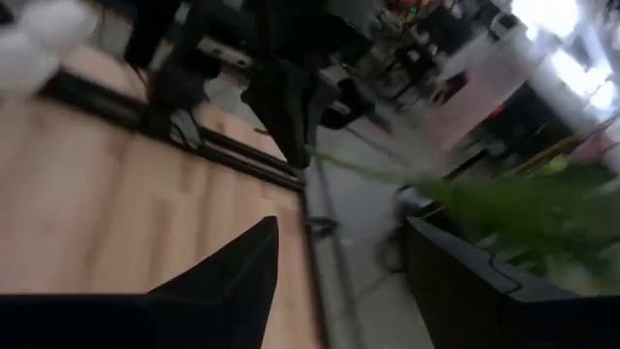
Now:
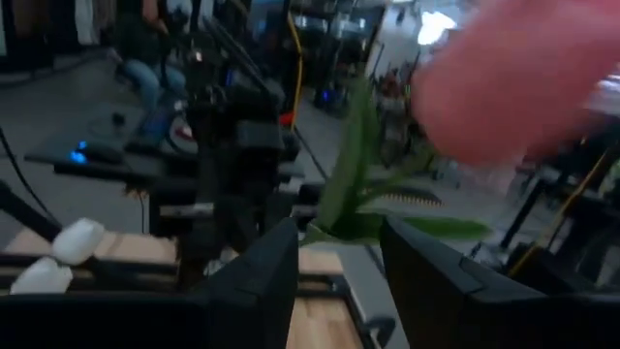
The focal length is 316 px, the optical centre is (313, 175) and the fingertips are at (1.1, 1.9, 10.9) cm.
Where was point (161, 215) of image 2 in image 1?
[198, 47]
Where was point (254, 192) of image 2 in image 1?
[310, 68]
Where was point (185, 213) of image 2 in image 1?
[222, 56]
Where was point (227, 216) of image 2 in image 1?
[271, 82]
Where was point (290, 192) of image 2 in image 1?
[328, 80]
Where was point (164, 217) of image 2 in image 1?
[199, 51]
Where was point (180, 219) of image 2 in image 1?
[213, 59]
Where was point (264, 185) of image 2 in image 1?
[319, 63]
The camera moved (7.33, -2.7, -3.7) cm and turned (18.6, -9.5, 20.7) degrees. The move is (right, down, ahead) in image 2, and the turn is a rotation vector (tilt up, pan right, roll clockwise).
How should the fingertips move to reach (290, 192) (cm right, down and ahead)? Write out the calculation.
In image 1: (328, 80)
Lens distortion: small
Without the rotation = (328, 80) rotated by (-18.6, 9.5, -20.7) degrees = (363, 174)
Shift in x = 363 − 290 = 73 px
Pixels from centre = 363 − 313 = 50 px
Depth = (focal length × move right − pixels from centre × move ahead) / shift = (316 × 7.33 − 50 × (-3.7)) / 73 = (2316.28 − (-185)) / 73 = 2501.28 / 73 = 34.3 cm
Right of the camera = (x − centre x) × depth / focal length = (290 − 313) × 34.3 / 316 = -2.5 cm
Down from the camera = (y − centre y) × depth / focal length = (192 − 175) × 34.3 / 316 = 1.8 cm
From the fingertips = (right, down, depth) − fingertips = (-2.5, 1.8, 34.3) − (1.1, 1.9, 10.9) = (-3.6, -0.1, 23.4) cm
Between the fingers? no
